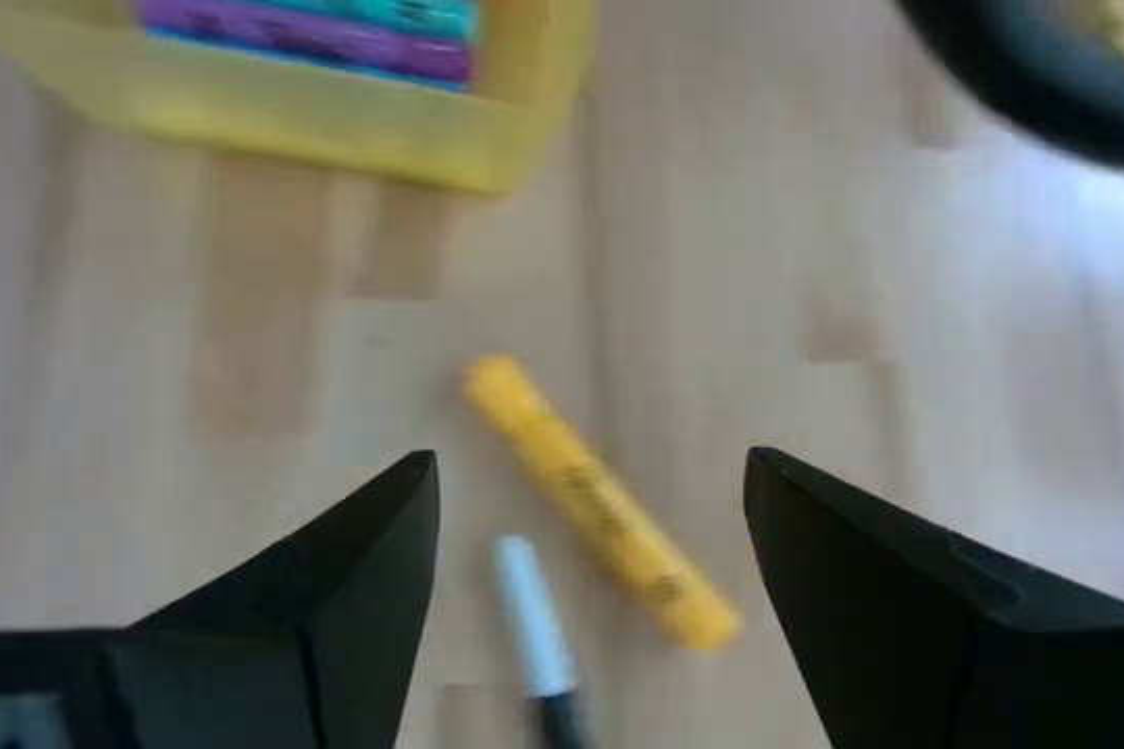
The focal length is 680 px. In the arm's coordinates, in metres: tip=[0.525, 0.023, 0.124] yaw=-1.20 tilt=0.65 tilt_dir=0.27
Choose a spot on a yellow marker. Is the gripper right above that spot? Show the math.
Yellow marker: pixel (598, 500)
Going straight down, the gripper lands at: (545, 530)
Error right in the picture ≈ 0.016 m
Error up in the picture ≈ 0.009 m
Picture right, in the arm's axes = (cos(yaw), sin(yaw)) = (cos(-1.20), sin(-1.20)) = (0.362, -0.932)
Picture up, in the arm's axes = (-sin(yaw), cos(yaw)) = (0.932, 0.362)
Move = error right × picture right + error up × picture up = 0.016 × (0.362, -0.932) + 0.009 × (0.932, 0.362) = (0.014, -0.012) m
Goal = tip + move = (0.525, 0.023) + (0.014, -0.012) = (0.539, 0.011) m
Distance to move = √(0.014² + (-0.012)²) = 0.018 m
Lined up (within 0.02 m)? 0.018 < 0.02, so yes
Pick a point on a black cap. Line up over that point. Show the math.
Black cap: pixel (560, 720)
Going straight down, the gripper lands at: (545, 530)
Error right in the picture ≈ 0.004 m
Error up in the picture ≈ -0.057 m
Picture right, in the arm's axes = (cos(yaw), sin(yaw)) = (cos(-1.20), sin(-1.20)) = (0.362, -0.932)
Picture up, in the arm's axes = (-sin(yaw), cos(yaw)) = (0.932, 0.362)
Move = error right × picture right + error up × picture up = 0.004 × (0.362, -0.932) + (-0.057) × (0.932, 0.362) = (-0.052, -0.024) m
Goal = tip + move = (0.525, 0.023) + (-0.052, -0.024) = (0.473, -0.001) m
Distance to move = √((-0.052)² + (-0.024)²) = 0.057 m
Lined up before moving (within 0.02 m)? 0.057 ≥ 0.02, so no
